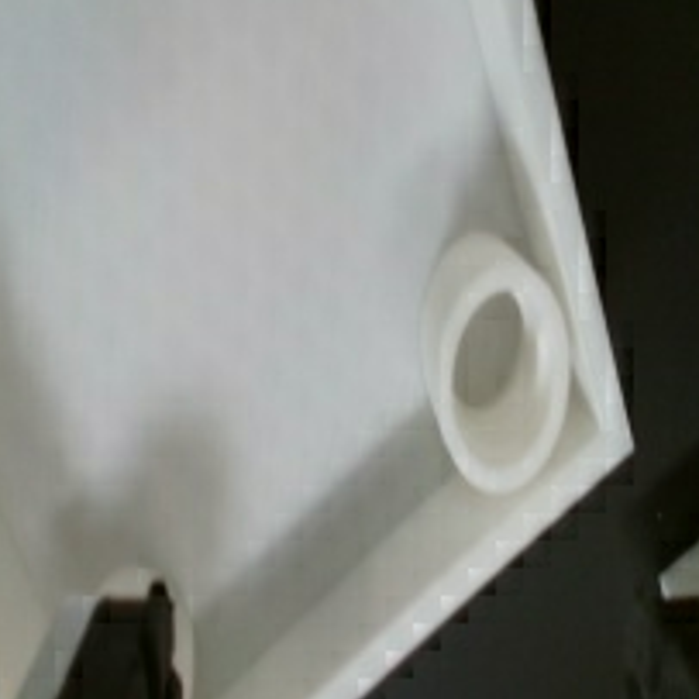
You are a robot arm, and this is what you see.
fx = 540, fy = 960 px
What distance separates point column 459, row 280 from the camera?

Its depth is about 13.8 cm.

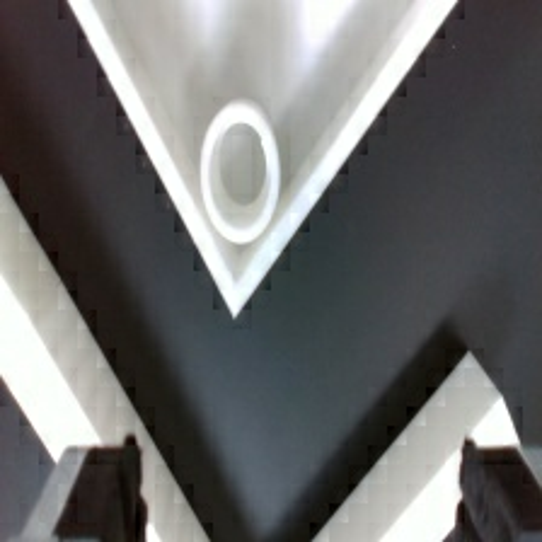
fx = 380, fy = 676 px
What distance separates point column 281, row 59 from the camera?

Its depth is about 16.9 cm.

